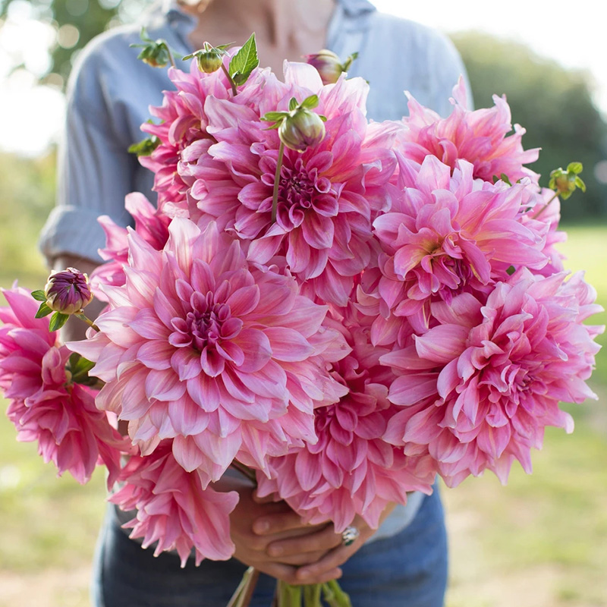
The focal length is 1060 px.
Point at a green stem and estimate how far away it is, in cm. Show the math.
Position in the image: (277, 183)
Edges: (272, 222), (281, 142)
Size in the image = sqrt((281 - 272)**2 + (222 - 142)**2) = 81 px
Actual size ~ 7.1 cm
Depth = focal length * actual size / size in the image = 1060 * 7.1 / 81 = 92.9 cm
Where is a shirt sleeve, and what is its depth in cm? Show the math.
Position in the image: (89, 165)
Edges: (78, 256), (105, 45)
Size in the image = sqrt((105 - 78)**2 + (256 - 45)**2) = 213 px
Actual size ~ 29.7 cm
Depth = focal length * actual size / size in the image = 1060 * 29.7 / 213 = 147.8 cm
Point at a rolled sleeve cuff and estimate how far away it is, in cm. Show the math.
Position in the image: (72, 234)
Edges: (41, 234), (105, 234)
Size in the image = 105 - 41 = 64 px
Actual size ~ 8.6 cm
Depth = focal length * actual size / size in the image = 1060 * 8.6 / 64 = 142.4 cm
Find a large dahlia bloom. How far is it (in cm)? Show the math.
Position in the image: (209, 352)
Edges: (124, 268), (300, 441)
Size in the image = sqrt((300 - 124)**2 + (441 - 268)**2) = 247 px
Actual size ~ 21.2 cm
Depth = focal length * actual size / size in the image = 1060 * 21.2 / 247 = 91.0 cm
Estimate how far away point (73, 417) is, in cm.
102.6
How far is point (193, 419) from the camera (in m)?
0.898
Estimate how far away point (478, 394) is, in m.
0.968
